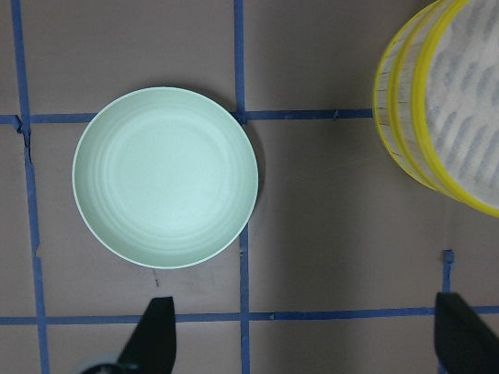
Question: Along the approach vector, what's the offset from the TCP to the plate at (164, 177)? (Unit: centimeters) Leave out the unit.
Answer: 32.9

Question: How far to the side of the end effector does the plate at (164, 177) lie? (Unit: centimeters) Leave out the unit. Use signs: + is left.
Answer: +13.4

